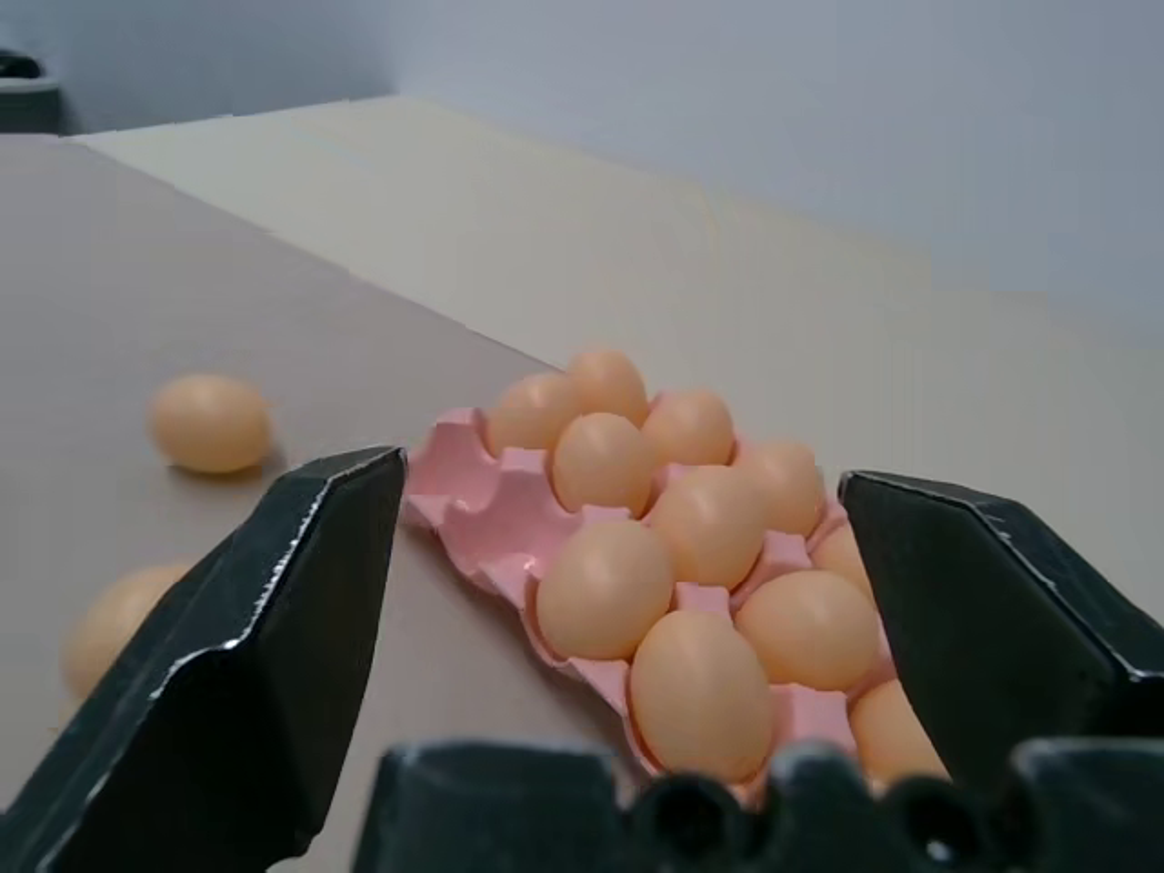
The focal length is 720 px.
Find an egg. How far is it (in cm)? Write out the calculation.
Pixel: (701, 699)
Edge pixels: (630, 697), (770, 697)
Size in pixels = 770 - 630 = 140 px
Real size ~ 3.9 cm
Distance = focal length * real size / size in pixels = 720 * 3.9 / 140 = 20.1 cm
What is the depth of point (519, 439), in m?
0.295
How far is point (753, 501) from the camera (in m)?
0.251
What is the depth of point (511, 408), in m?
0.301
